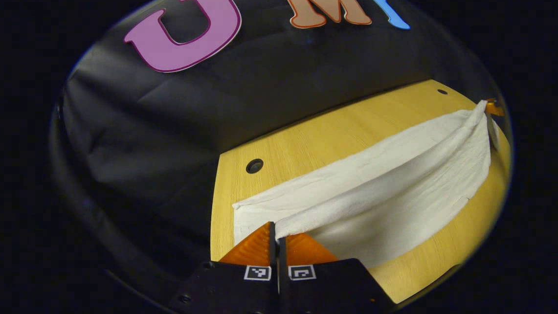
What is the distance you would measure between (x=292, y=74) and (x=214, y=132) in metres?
0.289

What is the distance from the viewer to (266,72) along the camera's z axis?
0.329 meters

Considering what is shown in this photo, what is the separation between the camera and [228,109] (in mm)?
394

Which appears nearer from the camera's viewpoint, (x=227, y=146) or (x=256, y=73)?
(x=256, y=73)

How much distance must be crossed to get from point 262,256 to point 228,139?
43.4 cm

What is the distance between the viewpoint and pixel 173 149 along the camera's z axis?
1.446 ft

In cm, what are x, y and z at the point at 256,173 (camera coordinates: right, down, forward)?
(-5.6, 4.9, 39.2)

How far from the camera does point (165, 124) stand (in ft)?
1.219

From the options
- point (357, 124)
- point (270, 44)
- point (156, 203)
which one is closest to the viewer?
point (270, 44)

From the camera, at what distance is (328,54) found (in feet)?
0.963

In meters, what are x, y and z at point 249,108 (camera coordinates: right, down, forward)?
(-0.080, -0.149, 0.403)

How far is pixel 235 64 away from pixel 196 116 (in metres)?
0.195

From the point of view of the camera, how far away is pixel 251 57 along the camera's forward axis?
0.291m

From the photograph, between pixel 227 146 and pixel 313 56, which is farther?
pixel 227 146

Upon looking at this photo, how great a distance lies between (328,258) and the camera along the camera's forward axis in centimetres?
7.5

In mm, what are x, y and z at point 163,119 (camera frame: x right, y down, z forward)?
(-343, -126, 358)

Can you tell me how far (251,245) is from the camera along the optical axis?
0.308 ft

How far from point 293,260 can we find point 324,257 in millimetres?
21

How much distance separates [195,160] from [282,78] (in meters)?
0.419

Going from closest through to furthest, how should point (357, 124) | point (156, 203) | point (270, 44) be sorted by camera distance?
1. point (270, 44)
2. point (357, 124)
3. point (156, 203)

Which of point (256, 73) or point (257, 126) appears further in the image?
point (257, 126)

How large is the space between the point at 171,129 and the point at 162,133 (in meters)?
0.038

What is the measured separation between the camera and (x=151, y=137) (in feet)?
1.243
